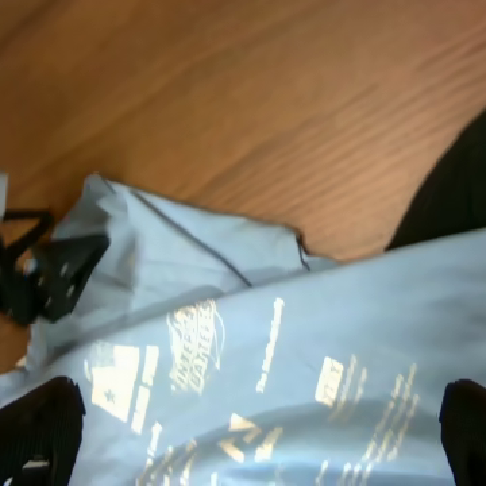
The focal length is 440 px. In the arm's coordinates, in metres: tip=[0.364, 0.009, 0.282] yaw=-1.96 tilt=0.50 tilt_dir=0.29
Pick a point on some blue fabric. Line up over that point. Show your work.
Blue fabric: pixel (262, 382)
Where the gripper would land: (374, 267)
Error right in the picture ≈ -0.099 m
Error up in the picture ≈ -0.112 m
Picture right, in the arm's axes = (cos(yaw), sin(yaw)) = (cos(-1.96), sin(-1.96)) = (-0.379, -0.925)
Picture up, in the arm's axes = (-sin(yaw), cos(yaw)) = (0.925, -0.379)
Move = error right × picture right + error up × picture up = -0.099 × (-0.379, -0.925) + (-0.112) × (0.925, -0.379) = (-0.066, 0.134) m
New position = tip + move = (0.364, 0.009) + (-0.066, 0.134) = (0.298, 0.143) m
Distance to move = √((-0.066)² + 0.134²) = 0.149 m
Lined up before moving (within 0.02 m)? 0.149 ≥ 0.02, so no
